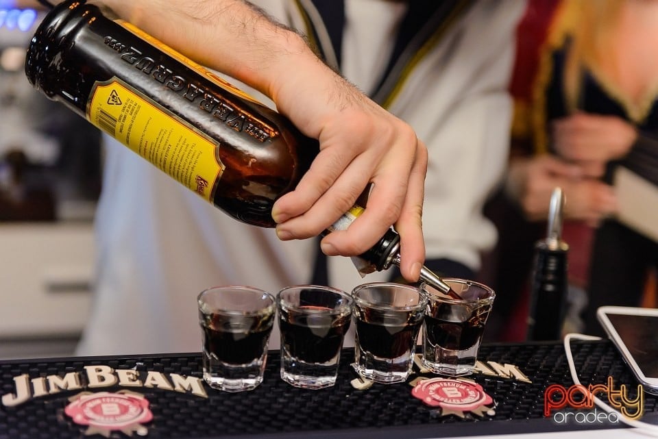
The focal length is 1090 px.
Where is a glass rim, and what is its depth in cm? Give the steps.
Location: (242, 288)
Opposite edges: (197, 296), (275, 303)
Size in pixels = sqrt((275 - 197)**2 + (303 - 296)**2) = 78 px
Real size ~ 4.8 cm
Depth = focal length * real size / size in pixels = 1090 * 4.8 / 78 = 67.1 cm
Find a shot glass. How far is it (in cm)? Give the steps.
Location: (234, 335)
Opposite edges: (233, 390), (237, 286)
Size in pixels = sqrt((237 - 233)**2 + (390 - 286)**2) = 104 px
Real size ~ 6.3 cm
Depth = focal length * real size / size in pixels = 1090 * 6.3 / 104 = 66.0 cm
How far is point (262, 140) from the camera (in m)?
0.674
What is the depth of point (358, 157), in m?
0.691
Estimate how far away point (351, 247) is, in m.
0.647
